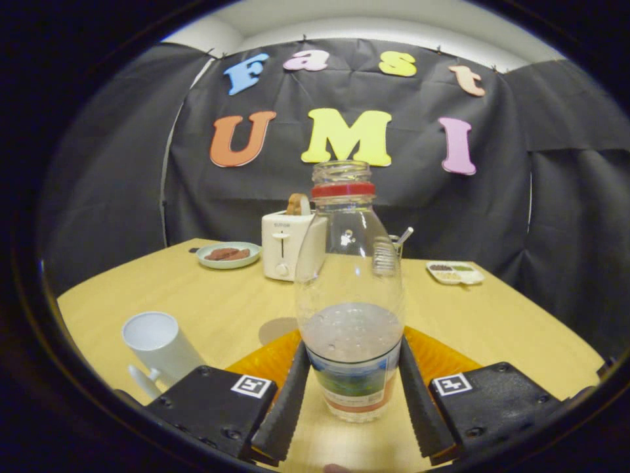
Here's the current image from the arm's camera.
closest between the surface at (430,369) and the surface at (497,284)	surface at (430,369)
lens-to-wooden table at pixel (503,315) distance (mm)	273
the surface at (430,175) vs the surface at (233,229) nearer	surface at (430,175)
farther from lens, the surface at (258,108) or the surface at (397,90)	surface at (258,108)
camera-to-surface at (415,120) distance (mm)	684
Euclidean the surface at (397,90)–the wooden table at pixel (503,315) (mm)	1020
